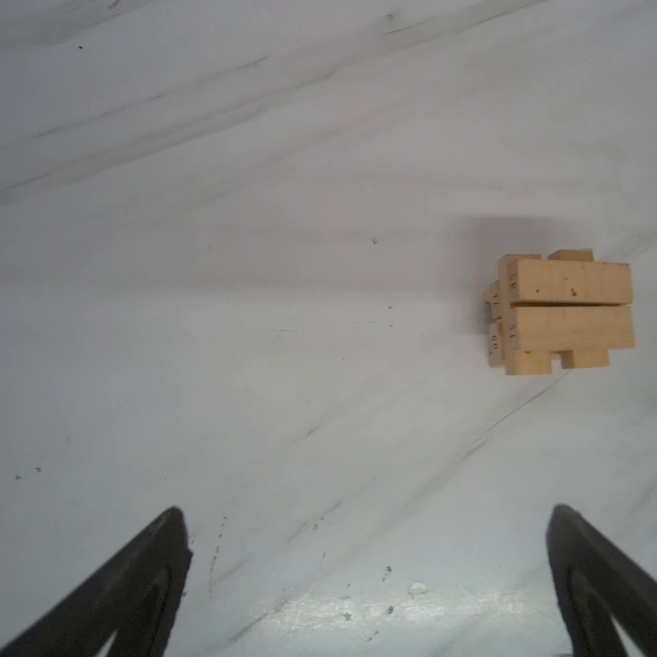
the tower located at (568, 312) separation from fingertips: 191 mm
